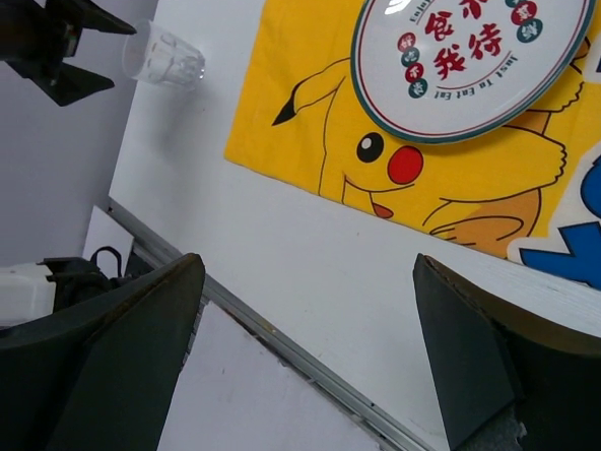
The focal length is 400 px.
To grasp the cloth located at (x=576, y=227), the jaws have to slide right.
